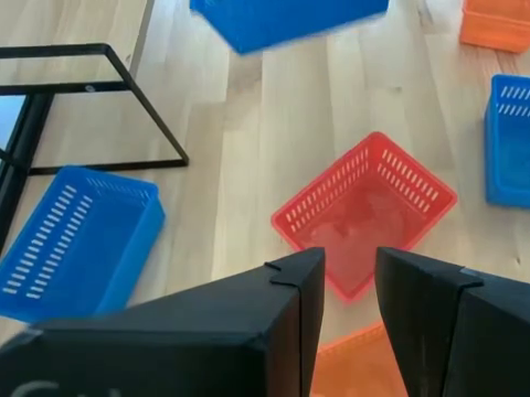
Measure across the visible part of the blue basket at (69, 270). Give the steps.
Real size: about 11.9 cm
Edges: (26, 226), (135, 281)
Size in the image = sqrt((135 - 26)^2 + (281 - 226)^2) = 122 px
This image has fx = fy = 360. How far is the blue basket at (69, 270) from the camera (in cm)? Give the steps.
Distance = focal length * real size / size in the image = 360 * 11.9 / 122 = 35.1 cm
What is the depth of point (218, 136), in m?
0.46
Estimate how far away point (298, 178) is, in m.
0.43
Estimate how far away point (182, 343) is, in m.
0.04
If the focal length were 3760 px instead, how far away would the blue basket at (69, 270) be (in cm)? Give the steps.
Distance = focal length * real size / size in the image = 3760 * 11.9 / 122 = 366.8 cm
